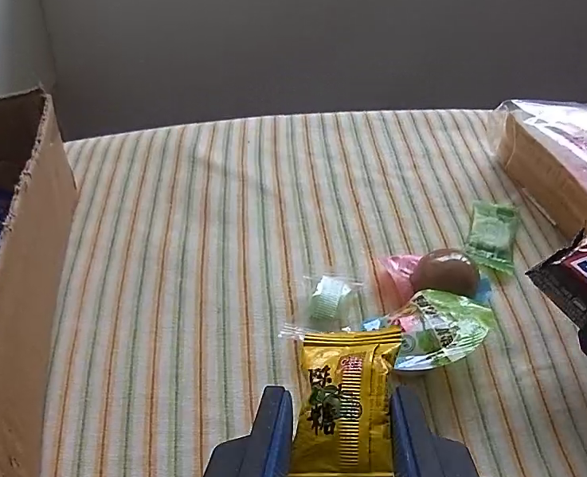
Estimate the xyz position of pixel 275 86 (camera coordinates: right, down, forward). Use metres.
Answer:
(-0.029, -0.232, 0.724)

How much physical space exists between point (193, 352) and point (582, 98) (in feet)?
2.880

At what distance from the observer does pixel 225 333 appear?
0.621ft

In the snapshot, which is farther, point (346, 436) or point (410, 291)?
point (410, 291)

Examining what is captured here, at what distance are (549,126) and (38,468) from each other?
28.0 cm

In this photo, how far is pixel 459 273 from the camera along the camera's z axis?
0.626 ft

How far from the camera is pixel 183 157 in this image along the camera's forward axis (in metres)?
0.269

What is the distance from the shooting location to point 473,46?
0.699 meters

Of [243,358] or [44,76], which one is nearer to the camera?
[243,358]

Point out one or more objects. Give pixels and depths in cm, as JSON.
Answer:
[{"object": "table", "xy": [189, 240], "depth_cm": 22.7}, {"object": "cardboard box", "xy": [19, 255], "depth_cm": 15.3}, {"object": "yellow candy packet", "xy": [342, 410], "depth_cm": 11.4}]

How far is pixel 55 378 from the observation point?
175 millimetres

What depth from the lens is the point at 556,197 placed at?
219 mm

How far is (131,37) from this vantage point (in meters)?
0.639

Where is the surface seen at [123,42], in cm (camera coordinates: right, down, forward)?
(-25.0, -28.5, 64.3)

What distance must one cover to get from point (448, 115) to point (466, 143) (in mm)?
31

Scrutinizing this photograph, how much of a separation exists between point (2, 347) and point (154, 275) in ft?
0.291

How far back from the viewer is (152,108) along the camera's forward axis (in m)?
0.724

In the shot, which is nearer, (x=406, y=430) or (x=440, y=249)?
(x=406, y=430)
